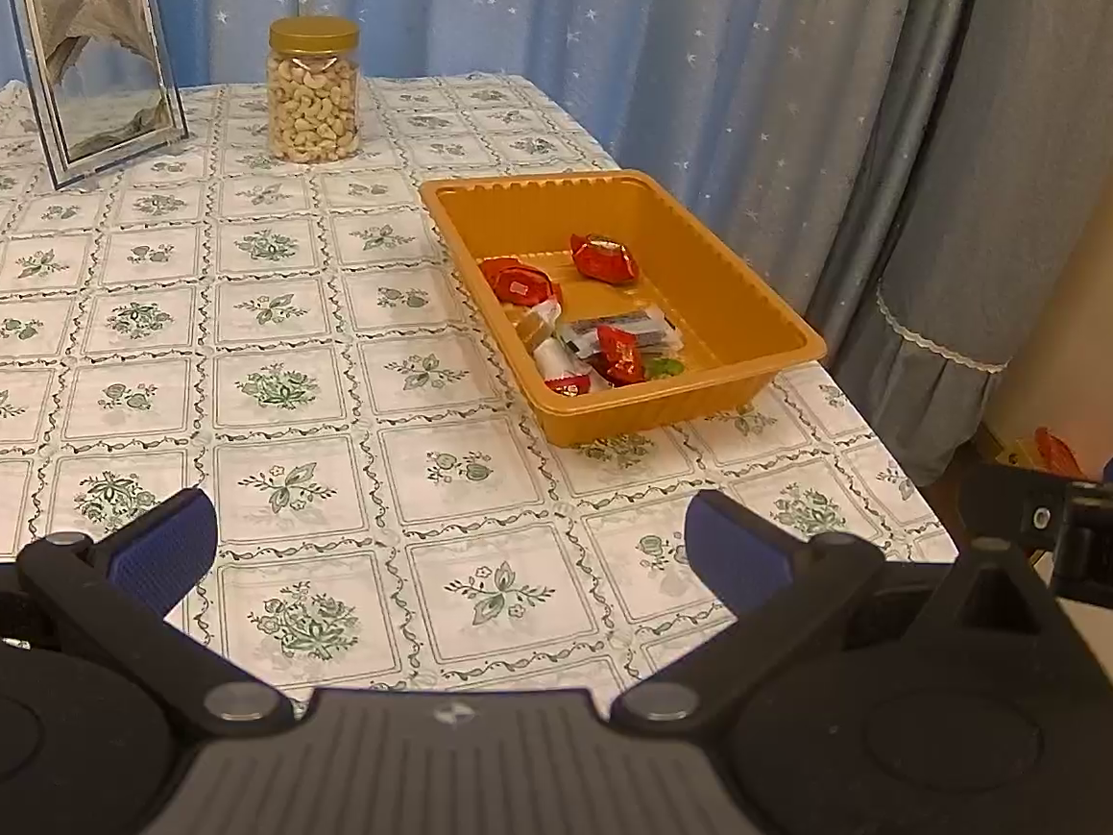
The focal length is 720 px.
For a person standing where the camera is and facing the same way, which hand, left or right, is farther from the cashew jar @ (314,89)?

Right.

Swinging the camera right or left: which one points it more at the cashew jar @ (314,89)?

Left.

